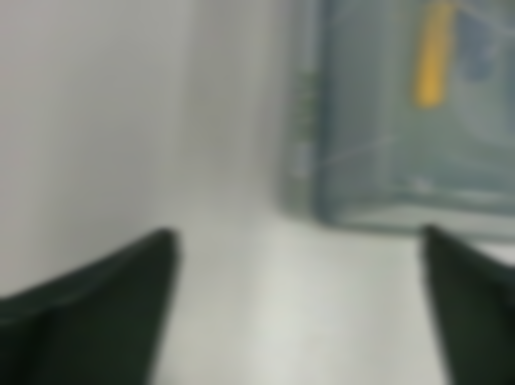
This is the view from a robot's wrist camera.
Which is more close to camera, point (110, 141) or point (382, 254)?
point (110, 141)

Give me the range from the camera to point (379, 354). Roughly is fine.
424 mm

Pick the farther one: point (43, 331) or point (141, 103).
point (141, 103)

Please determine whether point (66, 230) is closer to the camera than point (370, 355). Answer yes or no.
yes

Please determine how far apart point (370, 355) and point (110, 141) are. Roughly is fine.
328 mm

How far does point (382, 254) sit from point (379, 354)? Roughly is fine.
104 mm

